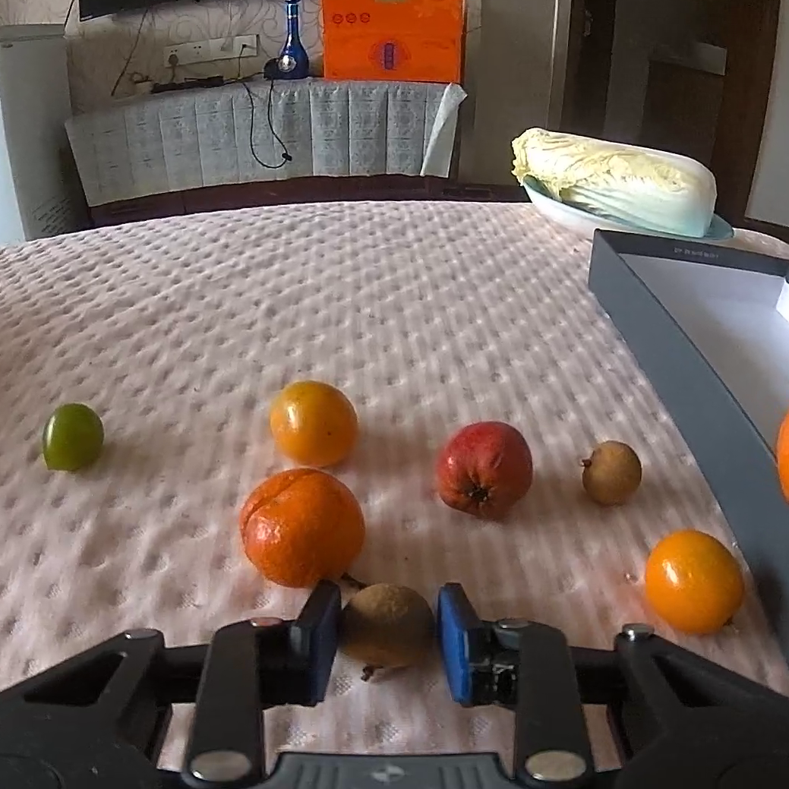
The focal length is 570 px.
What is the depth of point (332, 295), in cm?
34.2
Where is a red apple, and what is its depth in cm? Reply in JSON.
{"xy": [486, 466], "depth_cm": 18.8}
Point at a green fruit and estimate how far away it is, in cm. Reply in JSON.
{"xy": [72, 443], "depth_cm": 21.1}
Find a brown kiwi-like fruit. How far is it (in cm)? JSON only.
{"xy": [384, 620], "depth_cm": 14.1}
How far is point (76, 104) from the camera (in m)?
1.588
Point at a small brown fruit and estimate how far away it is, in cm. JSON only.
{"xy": [612, 473], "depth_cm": 20.1}
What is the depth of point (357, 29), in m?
1.290
